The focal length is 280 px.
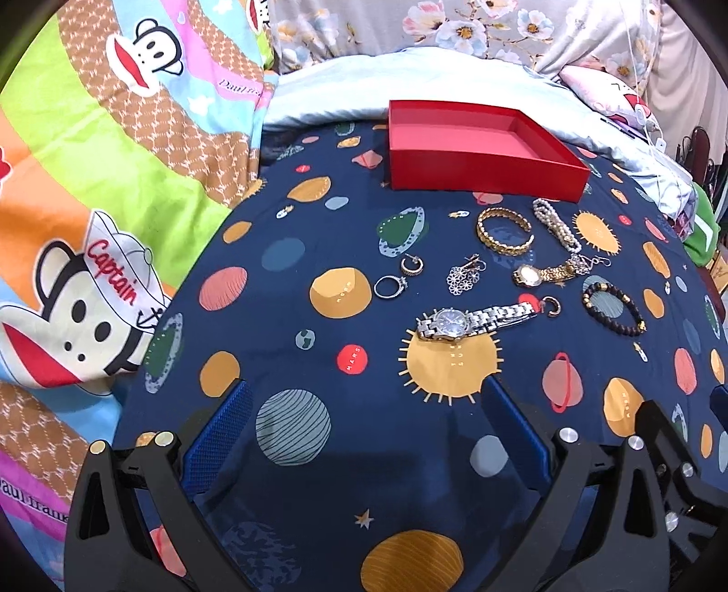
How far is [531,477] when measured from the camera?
6.1cm

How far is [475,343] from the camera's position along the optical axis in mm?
173

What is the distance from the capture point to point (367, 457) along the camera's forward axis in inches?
5.15

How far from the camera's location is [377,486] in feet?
0.392

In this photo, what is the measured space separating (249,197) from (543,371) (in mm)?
394

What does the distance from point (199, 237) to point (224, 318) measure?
0.191 meters

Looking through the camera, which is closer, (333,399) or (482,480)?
(482,480)

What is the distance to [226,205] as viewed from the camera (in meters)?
0.378

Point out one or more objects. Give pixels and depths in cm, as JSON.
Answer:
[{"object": "silver watch", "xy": [473, 320], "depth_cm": 18.1}, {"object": "empty red box", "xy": [482, 178], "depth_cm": 26.3}]

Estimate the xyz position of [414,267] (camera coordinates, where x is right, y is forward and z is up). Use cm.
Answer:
(4.1, 22.5, 2.3)

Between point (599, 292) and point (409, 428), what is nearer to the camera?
point (409, 428)

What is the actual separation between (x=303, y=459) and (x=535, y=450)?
116 millimetres

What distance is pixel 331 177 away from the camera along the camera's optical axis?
1.187ft

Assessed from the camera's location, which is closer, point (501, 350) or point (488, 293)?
point (501, 350)

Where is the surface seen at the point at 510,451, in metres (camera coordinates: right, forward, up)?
(0.053, 0.081, -0.056)

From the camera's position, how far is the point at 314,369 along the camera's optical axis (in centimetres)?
17.1

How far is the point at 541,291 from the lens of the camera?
0.196 m

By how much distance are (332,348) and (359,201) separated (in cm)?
18.9
